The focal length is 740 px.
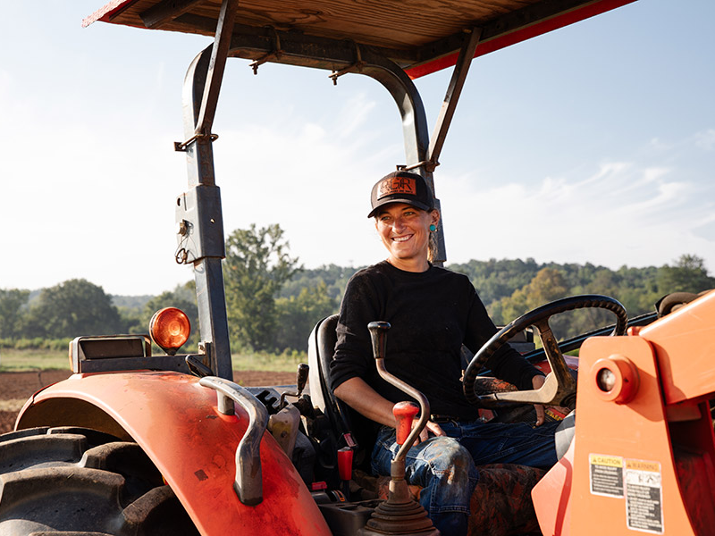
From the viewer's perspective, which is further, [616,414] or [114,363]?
[114,363]

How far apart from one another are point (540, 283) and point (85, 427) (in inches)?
2115

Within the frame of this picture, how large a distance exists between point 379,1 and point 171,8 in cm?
76

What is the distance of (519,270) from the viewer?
69286mm

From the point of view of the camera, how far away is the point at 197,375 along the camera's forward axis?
262 cm

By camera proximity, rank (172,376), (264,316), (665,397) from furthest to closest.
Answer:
(264,316)
(172,376)
(665,397)

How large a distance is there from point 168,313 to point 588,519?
162 centimetres

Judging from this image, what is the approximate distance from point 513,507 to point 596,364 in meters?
0.78

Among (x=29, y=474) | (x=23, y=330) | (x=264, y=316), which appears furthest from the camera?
(x=23, y=330)

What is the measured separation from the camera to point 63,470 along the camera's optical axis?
2.01m

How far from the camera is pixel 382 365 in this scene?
199 cm

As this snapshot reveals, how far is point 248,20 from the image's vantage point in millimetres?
2807

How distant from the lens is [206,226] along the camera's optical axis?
2.59m

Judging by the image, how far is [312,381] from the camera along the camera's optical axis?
2757 millimetres

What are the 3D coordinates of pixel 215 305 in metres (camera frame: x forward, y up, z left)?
(2.60, -0.13, 0.50)

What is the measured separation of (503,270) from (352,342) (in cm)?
6967

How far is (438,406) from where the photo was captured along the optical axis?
2524 millimetres

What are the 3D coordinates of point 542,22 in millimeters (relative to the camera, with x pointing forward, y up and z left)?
(2976, 989, -744)

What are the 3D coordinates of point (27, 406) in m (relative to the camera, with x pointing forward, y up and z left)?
(2.74, -0.51, 1.21)

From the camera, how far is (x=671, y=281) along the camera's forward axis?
4423cm

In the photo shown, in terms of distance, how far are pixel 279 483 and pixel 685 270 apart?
47228 millimetres

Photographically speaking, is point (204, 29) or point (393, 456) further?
point (204, 29)

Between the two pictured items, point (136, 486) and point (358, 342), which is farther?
point (358, 342)
